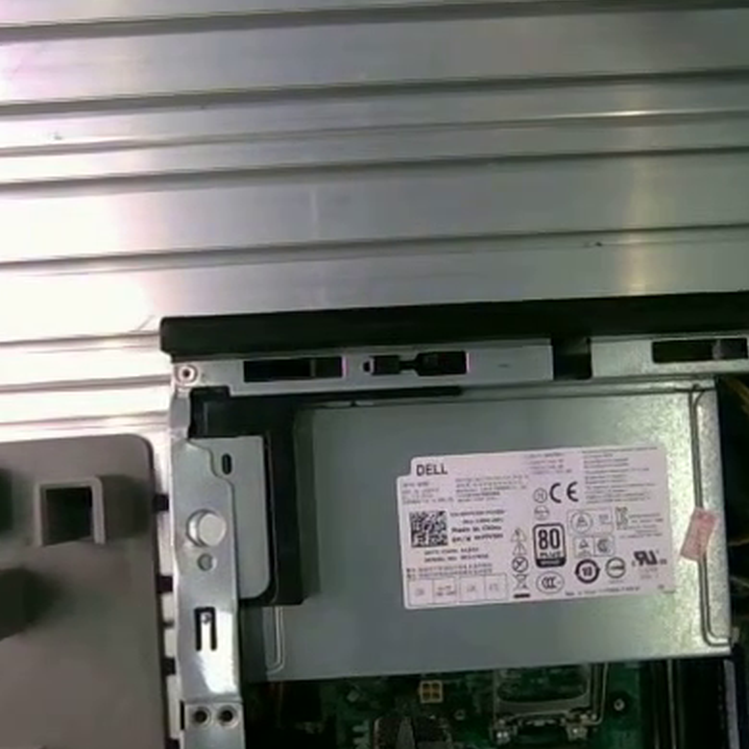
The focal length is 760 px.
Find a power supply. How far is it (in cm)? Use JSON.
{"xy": [494, 532], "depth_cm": 21.5}
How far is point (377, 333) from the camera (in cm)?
20.5
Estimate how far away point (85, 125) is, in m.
0.380
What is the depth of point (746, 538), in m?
0.310
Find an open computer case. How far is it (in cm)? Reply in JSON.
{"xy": [388, 335], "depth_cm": 20.5}
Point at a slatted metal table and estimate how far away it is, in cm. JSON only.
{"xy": [329, 150], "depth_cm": 38.1}
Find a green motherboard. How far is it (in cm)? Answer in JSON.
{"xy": [525, 724], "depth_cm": 34.9}
